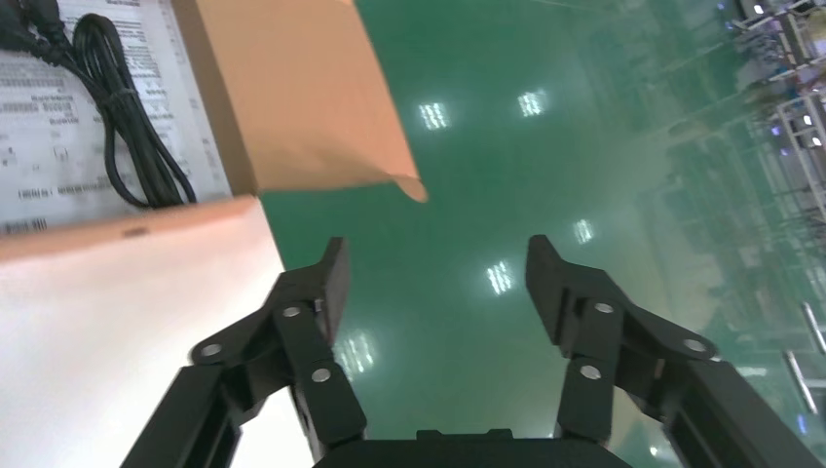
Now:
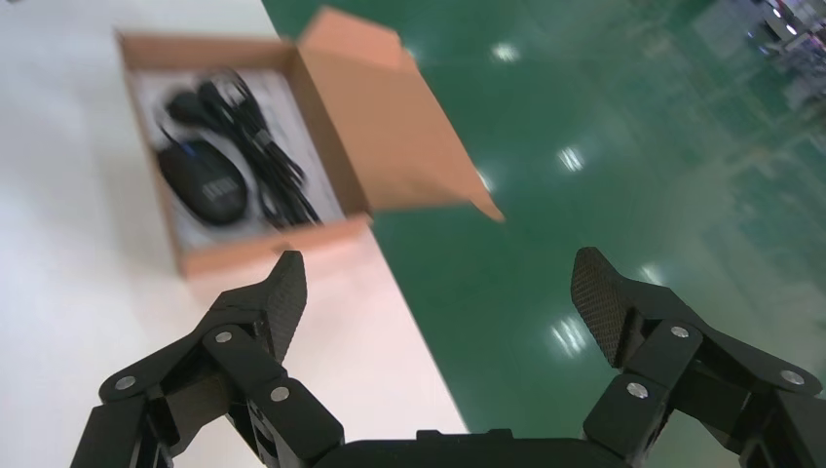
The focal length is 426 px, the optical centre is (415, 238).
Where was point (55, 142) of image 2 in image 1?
out of view
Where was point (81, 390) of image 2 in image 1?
out of view
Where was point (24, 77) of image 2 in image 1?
out of view
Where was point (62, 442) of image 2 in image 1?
out of view
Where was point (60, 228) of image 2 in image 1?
out of view
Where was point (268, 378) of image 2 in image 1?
on the gripper
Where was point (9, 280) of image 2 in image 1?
out of view
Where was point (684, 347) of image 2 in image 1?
on the gripper
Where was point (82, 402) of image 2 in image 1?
out of view
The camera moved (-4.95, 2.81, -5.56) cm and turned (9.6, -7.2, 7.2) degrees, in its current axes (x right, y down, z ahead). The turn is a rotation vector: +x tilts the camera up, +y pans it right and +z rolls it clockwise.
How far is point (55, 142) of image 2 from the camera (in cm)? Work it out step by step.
Match in image 1: out of view, so can't triangulate
Estimated depth ≈ 35.8 cm
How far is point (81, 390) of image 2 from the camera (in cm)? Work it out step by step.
Match in image 1: out of view, so can't triangulate
Estimated depth ≈ 29.7 cm
